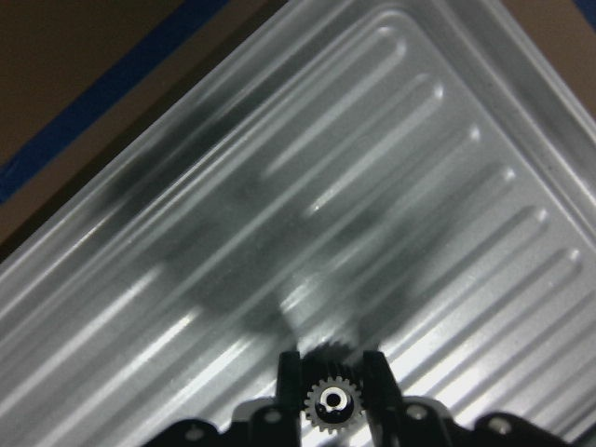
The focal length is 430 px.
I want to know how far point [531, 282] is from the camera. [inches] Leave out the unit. 6.2
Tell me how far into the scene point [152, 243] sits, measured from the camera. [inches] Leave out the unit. 6.0
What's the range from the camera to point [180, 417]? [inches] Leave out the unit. 6.2
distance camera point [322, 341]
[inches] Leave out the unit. 6.2
